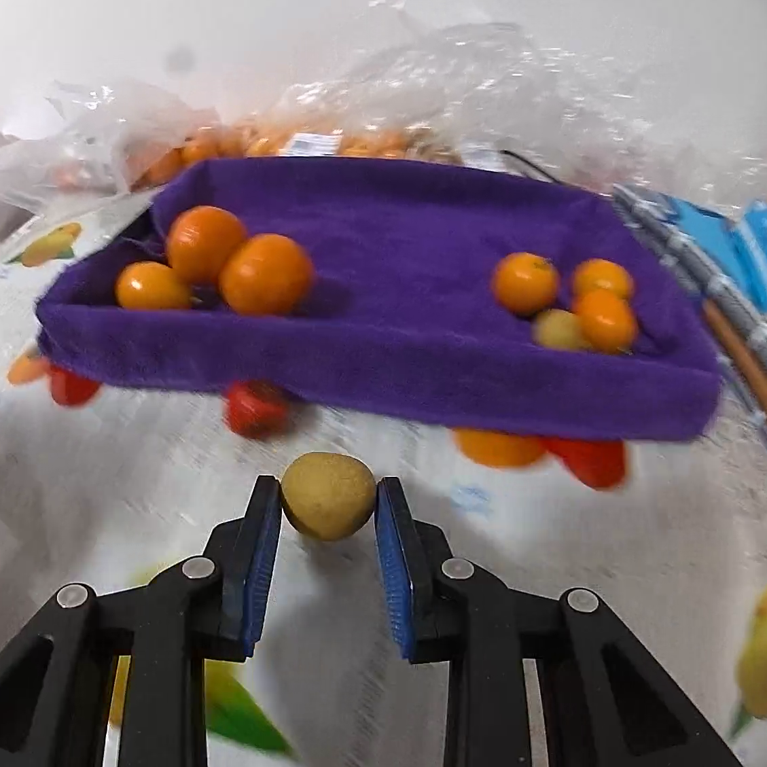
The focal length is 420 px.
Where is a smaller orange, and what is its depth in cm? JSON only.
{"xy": [609, 323], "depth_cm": 16.4}
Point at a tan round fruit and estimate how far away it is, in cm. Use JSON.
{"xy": [329, 492], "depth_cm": 10.8}
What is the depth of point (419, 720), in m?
0.090
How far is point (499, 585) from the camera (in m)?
0.070
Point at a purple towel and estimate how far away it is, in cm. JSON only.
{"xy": [389, 289], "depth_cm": 21.9}
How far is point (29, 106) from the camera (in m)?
0.426
